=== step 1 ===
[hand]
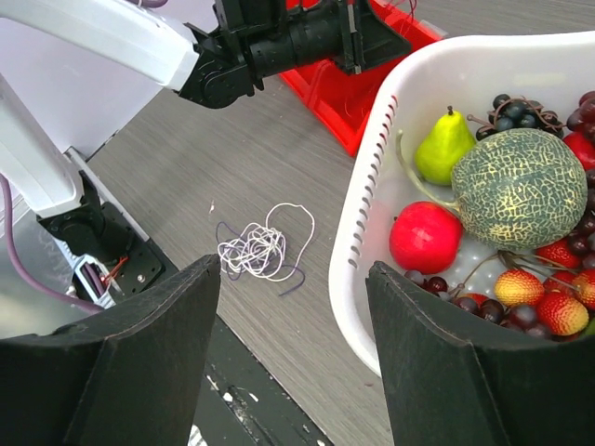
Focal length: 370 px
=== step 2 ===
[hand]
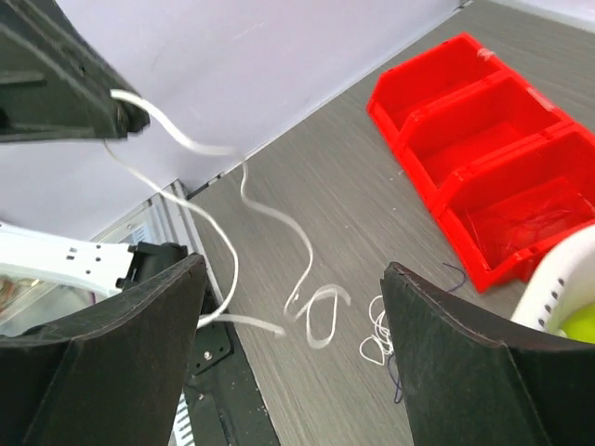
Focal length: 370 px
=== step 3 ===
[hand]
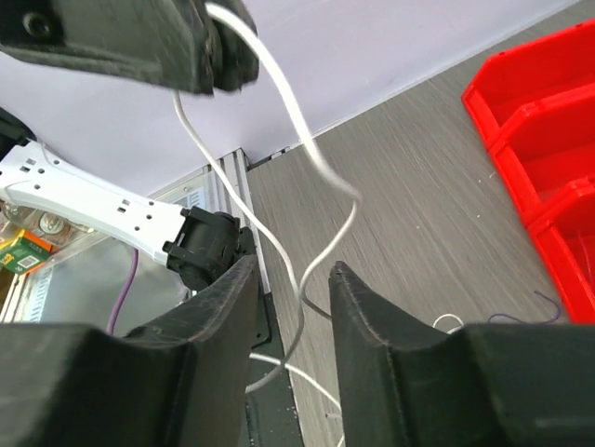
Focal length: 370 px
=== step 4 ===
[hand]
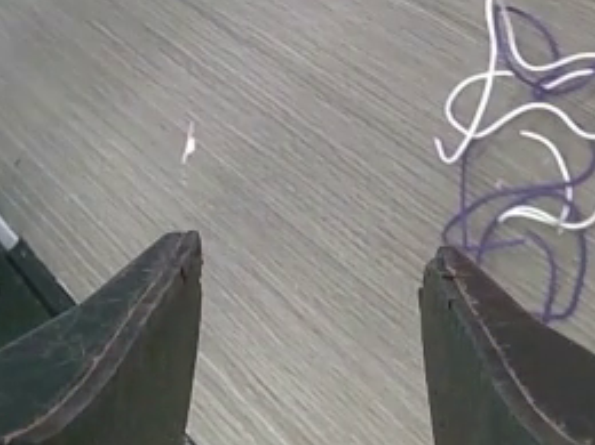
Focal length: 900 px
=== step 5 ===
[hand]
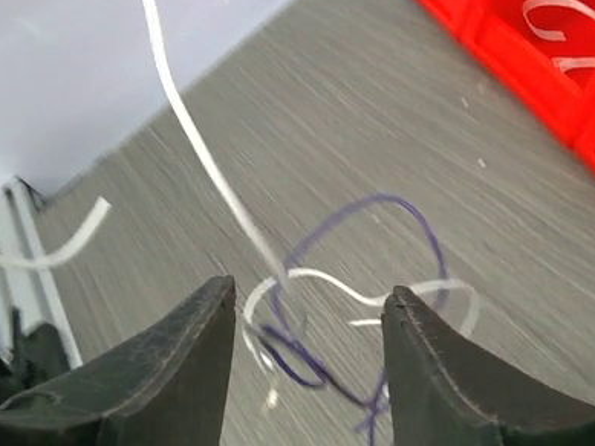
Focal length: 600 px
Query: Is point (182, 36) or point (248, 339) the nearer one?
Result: point (248, 339)
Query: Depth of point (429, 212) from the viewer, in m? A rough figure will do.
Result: 0.36
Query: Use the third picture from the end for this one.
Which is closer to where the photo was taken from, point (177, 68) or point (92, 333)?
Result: point (92, 333)
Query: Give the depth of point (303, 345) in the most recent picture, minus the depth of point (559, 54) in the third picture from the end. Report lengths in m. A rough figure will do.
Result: -0.12
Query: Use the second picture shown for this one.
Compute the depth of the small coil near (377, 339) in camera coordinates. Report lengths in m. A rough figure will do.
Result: 0.44
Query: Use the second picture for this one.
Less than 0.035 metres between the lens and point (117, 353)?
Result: No.
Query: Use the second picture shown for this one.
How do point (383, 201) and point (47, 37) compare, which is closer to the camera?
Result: point (47, 37)
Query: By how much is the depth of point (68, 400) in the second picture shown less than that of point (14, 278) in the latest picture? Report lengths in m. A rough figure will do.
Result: 0.45
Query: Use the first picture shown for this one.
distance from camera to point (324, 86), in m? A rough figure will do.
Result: 0.52
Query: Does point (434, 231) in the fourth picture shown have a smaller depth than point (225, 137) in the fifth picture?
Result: Yes.
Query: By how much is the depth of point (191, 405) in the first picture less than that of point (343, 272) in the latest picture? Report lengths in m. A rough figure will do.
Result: 0.25
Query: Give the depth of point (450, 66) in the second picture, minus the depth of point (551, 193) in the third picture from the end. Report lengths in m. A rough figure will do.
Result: 0.15
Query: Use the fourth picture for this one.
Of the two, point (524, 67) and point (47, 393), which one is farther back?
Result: point (524, 67)
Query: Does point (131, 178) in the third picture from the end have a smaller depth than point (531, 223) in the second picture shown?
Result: No.
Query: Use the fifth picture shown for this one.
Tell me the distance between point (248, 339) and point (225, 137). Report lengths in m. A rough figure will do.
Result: 0.19
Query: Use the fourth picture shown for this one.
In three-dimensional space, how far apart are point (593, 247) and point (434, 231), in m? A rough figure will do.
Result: 0.07
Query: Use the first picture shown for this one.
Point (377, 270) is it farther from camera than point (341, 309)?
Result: No.
